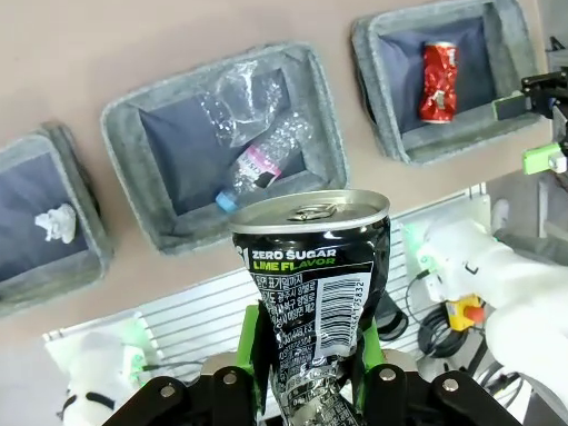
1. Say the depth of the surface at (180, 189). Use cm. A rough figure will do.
Roughly 57 cm from the viewpoint.
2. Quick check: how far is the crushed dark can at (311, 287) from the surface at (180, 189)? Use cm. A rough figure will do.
Straight line: 49 cm.
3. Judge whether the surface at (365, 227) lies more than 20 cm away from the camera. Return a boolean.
False
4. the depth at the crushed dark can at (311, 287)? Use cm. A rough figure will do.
Its depth is about 11 cm.
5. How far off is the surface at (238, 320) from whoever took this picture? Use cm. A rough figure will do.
I'd estimate 84 cm.
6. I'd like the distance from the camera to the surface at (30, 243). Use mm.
Estimated at 543 mm.
